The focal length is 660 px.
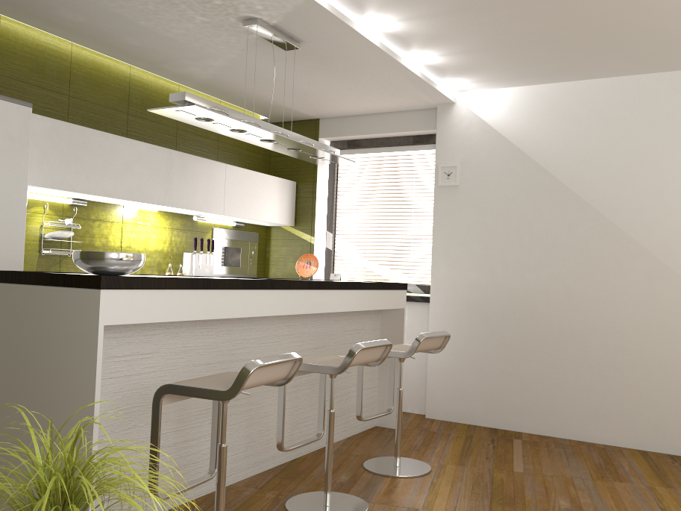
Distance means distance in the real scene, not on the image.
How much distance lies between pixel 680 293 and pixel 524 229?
1212mm

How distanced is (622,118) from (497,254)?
1.39m

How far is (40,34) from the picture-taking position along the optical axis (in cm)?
438

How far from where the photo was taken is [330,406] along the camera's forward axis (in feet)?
11.0

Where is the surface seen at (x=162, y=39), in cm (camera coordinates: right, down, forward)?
(-116, -141, 435)

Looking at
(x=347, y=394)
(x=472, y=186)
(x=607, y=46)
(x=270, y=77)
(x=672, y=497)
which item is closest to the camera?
(x=672, y=497)

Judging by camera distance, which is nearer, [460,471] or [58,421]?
[58,421]

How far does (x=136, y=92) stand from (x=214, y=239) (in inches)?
56.6

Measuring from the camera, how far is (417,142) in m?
6.02

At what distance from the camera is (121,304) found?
8.84ft

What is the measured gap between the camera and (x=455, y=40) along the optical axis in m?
4.36

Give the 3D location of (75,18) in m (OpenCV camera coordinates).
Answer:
(-1.61, -1.44, 4.05)

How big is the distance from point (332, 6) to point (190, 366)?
84.6 inches

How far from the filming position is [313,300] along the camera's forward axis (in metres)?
3.96

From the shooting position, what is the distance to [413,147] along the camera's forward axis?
238 inches

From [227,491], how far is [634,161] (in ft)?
12.0

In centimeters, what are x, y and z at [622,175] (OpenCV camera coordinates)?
(210, -59, 489)

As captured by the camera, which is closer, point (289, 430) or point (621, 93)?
point (289, 430)

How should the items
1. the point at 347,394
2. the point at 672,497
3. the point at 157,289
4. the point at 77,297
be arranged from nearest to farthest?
the point at 77,297
the point at 157,289
the point at 672,497
the point at 347,394

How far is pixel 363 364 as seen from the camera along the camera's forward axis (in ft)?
11.4

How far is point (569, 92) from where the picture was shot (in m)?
5.11

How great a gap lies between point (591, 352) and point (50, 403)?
3793 millimetres

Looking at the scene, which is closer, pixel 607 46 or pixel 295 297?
pixel 295 297
